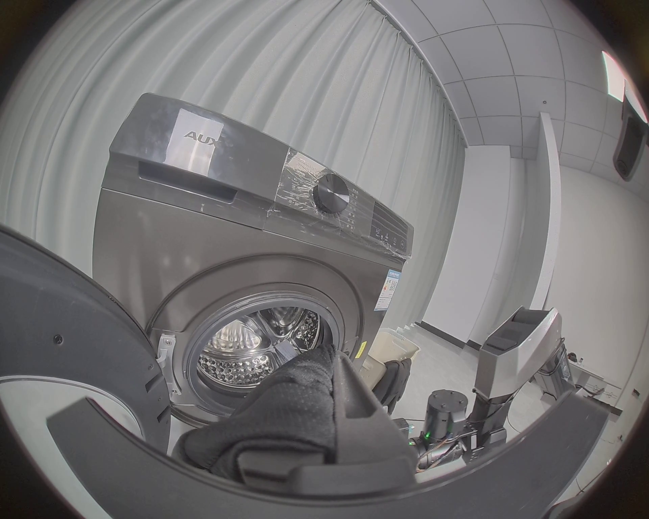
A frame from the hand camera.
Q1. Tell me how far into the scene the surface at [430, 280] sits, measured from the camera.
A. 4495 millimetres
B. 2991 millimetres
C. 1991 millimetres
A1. C

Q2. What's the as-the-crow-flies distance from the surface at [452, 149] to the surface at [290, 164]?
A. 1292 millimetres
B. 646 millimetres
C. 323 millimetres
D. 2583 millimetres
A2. D

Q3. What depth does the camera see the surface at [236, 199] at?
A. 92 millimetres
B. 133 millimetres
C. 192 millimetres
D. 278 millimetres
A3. C

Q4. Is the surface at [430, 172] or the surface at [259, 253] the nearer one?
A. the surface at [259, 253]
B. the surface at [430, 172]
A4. A

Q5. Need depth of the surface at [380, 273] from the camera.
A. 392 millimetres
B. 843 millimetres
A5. A

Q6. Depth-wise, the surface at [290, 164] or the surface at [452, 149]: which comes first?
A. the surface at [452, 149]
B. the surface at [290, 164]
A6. B

